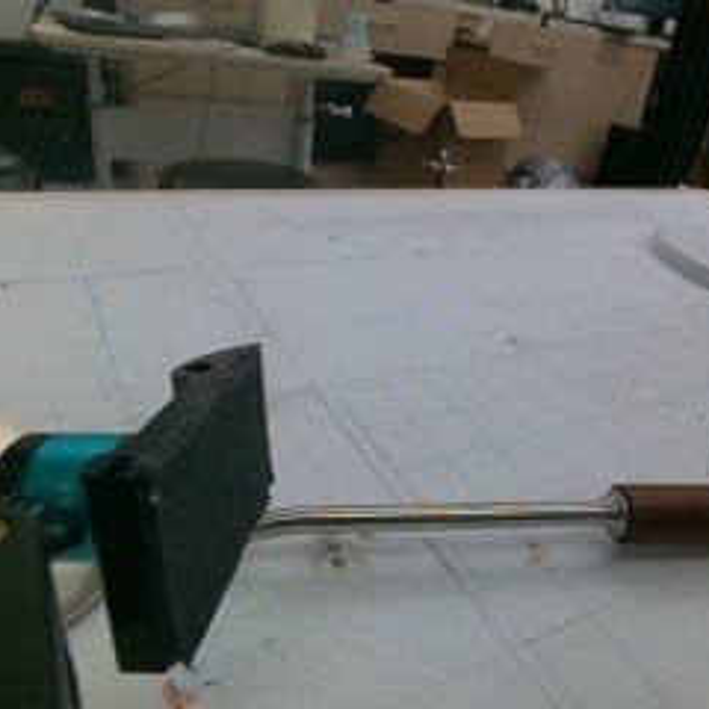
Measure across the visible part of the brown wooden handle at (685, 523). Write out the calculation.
Real size ≈ 1.7 cm
Endpoints: (685, 485), (685, 545)
Size in the image = 545 - 485 = 60 px
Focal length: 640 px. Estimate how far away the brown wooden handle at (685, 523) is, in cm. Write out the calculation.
Depth = focal length × real size / size in the image = 640 × 1.7 / 60 = 18.1 cm
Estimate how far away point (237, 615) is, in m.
0.154
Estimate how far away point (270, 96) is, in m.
2.142
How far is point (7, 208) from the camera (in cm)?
37.4
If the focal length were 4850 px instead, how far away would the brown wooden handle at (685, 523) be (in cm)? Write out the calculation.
Depth = focal length × real size / size in the image = 4850 × 1.7 / 60 = 137.4 cm
